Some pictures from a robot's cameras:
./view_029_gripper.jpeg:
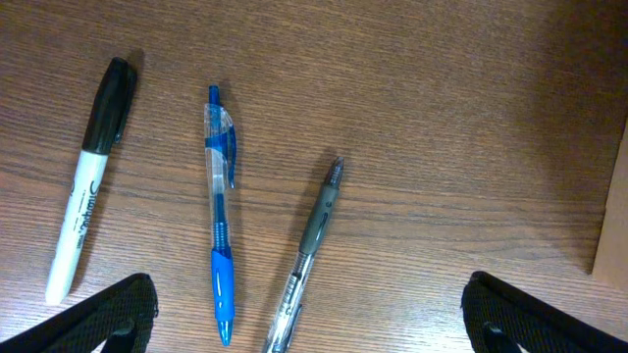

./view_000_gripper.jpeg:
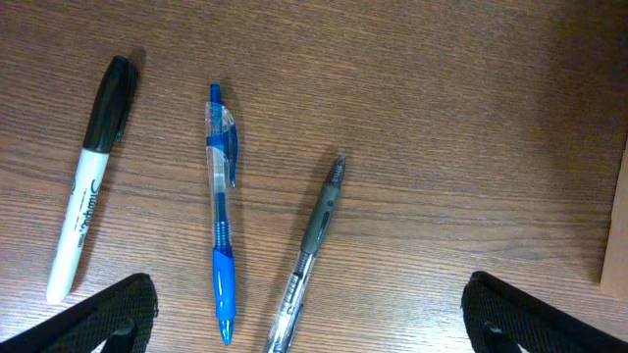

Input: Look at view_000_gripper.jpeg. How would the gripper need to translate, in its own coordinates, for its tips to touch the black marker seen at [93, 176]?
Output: Left by 0.113m, up by 0.001m, forward by 0.075m.
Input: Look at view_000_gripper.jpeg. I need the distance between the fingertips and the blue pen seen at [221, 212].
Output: 0.093m.
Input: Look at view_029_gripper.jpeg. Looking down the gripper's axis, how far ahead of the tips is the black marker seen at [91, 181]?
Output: 0.074m.
